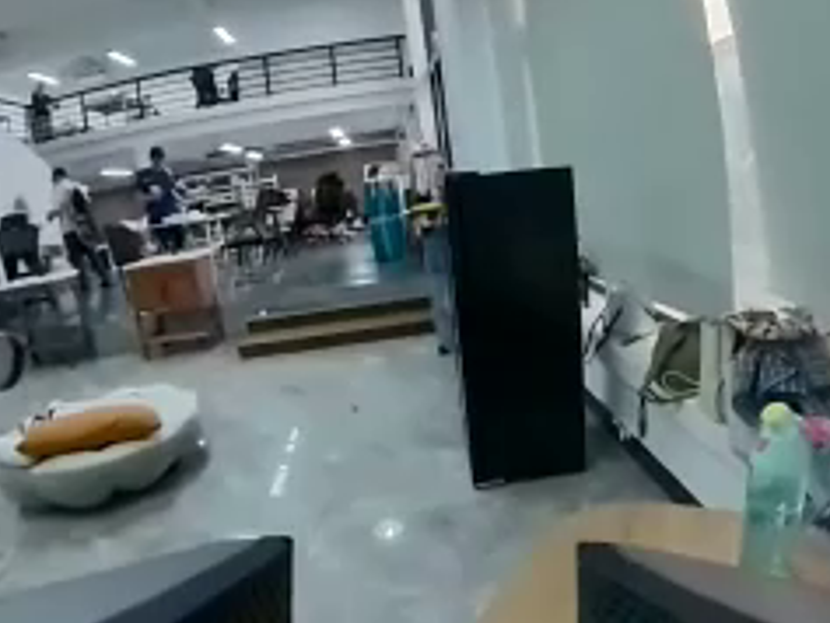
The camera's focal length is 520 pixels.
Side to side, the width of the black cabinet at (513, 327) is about 39 centimeters.
